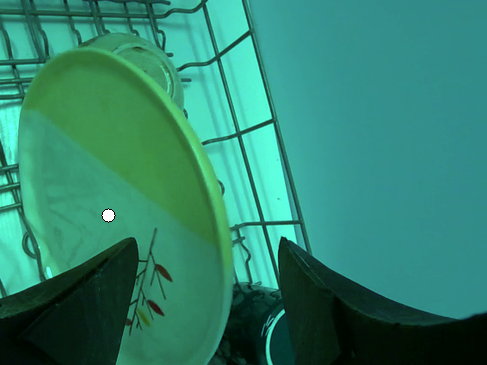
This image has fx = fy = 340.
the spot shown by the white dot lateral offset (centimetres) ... left 6.5
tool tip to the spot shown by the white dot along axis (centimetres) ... 5.1
